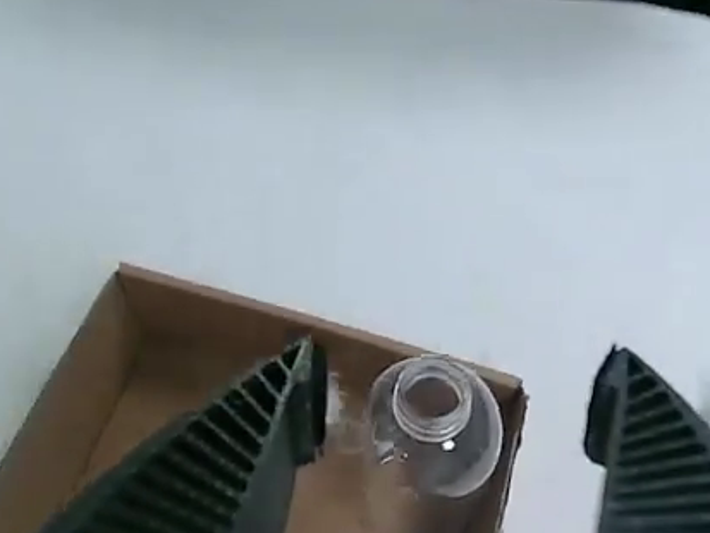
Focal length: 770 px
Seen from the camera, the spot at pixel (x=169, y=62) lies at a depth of 0.392 meters.
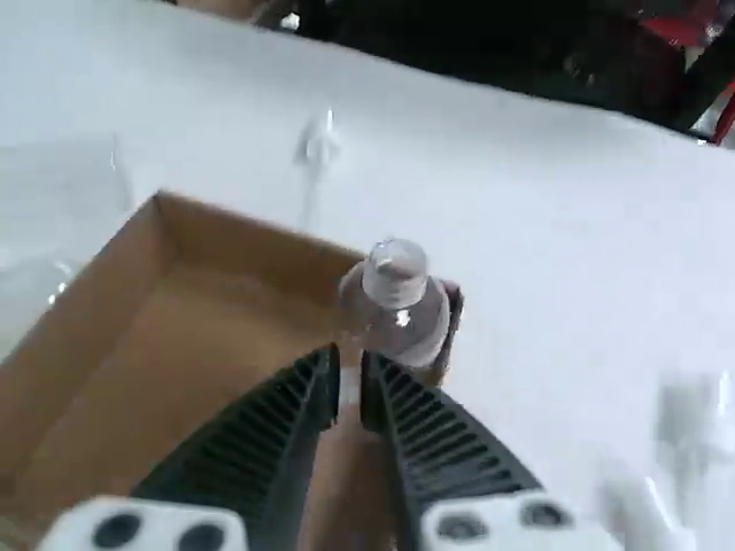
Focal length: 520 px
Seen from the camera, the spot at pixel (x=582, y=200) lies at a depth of 0.357 meters.
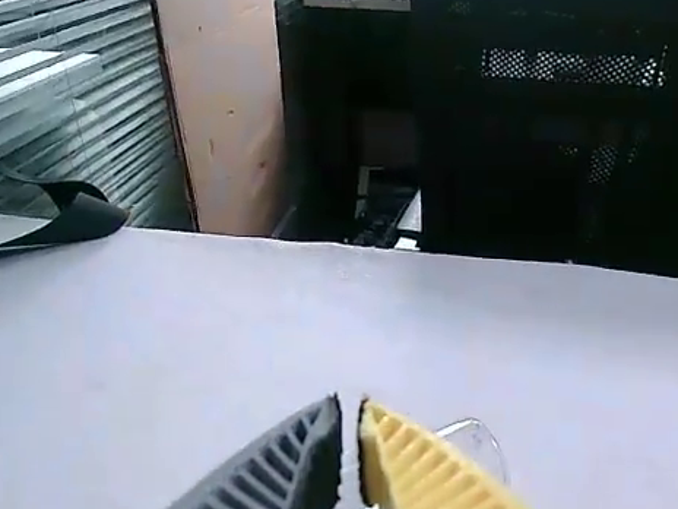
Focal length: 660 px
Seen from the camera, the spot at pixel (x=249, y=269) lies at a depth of 0.449 meters.
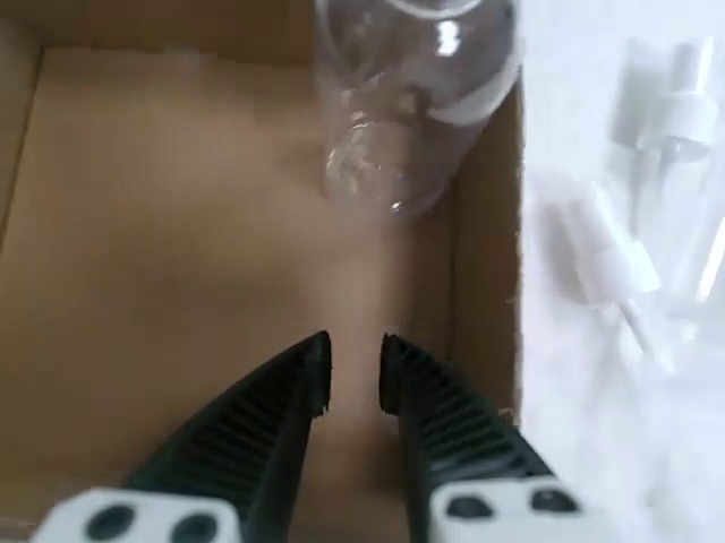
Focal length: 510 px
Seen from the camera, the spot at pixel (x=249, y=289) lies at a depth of 0.174 meters.
